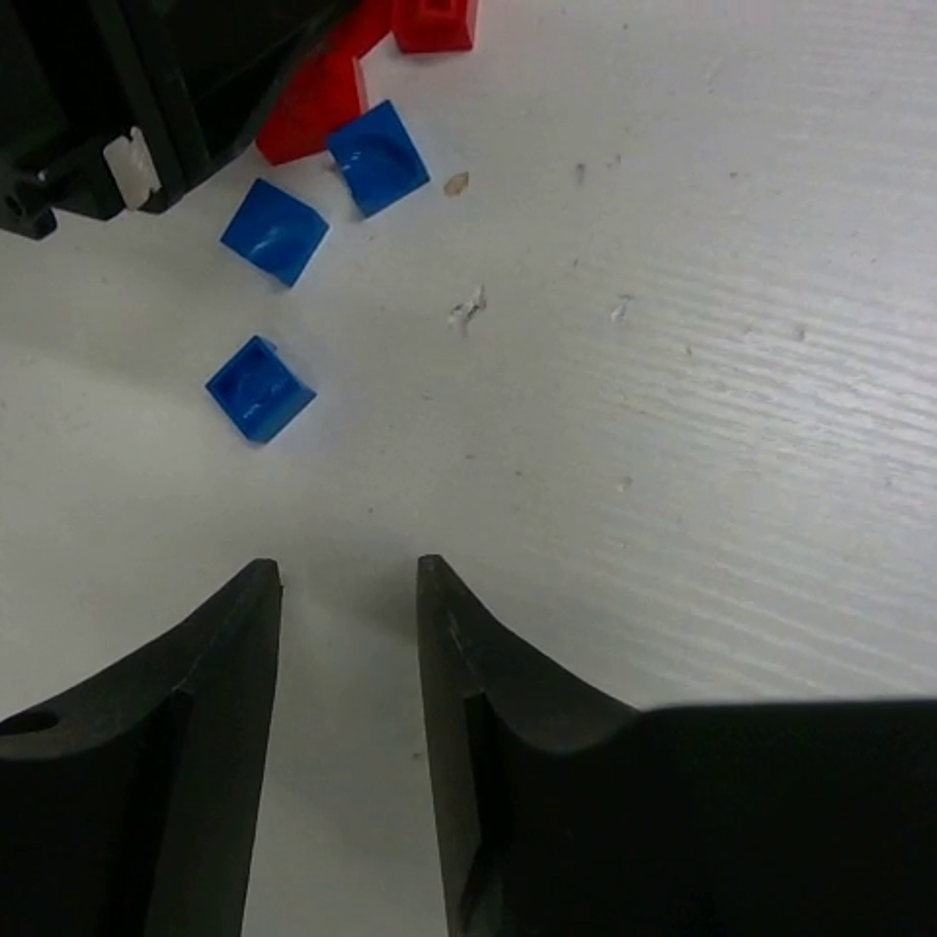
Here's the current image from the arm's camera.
The blue tile at (x=373, y=147) lies ahead of the gripper tips, along the gripper axis, by 71 mm.
The gap from the gripper tips to the small blue brick at (x=256, y=389) is around 43 mm.
The side-to-side move that centers the gripper on the blue tile at (x=373, y=147) is 5 mm to the right.
